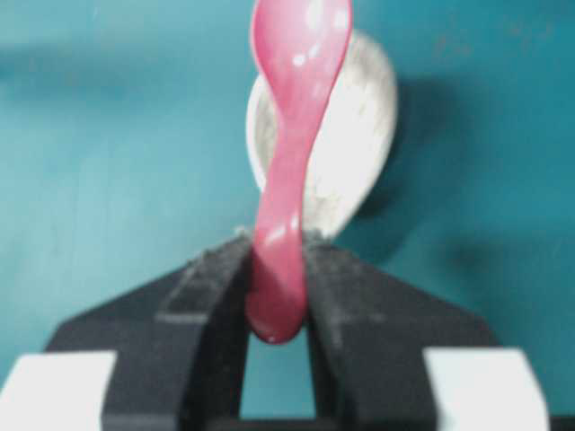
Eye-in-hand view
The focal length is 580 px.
Camera-to-pixel x=348, y=105 range (inches)? 10.1 inches
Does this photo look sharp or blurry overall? Rather blurry
Please tell me the depth of the spot at x=359, y=134 as seen from the camera. (in inches) 9.9 inches
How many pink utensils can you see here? There is one pink utensil.
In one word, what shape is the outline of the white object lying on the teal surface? Oval
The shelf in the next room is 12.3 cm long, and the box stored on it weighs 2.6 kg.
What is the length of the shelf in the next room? The shelf in the next room is 12.3 cm long.
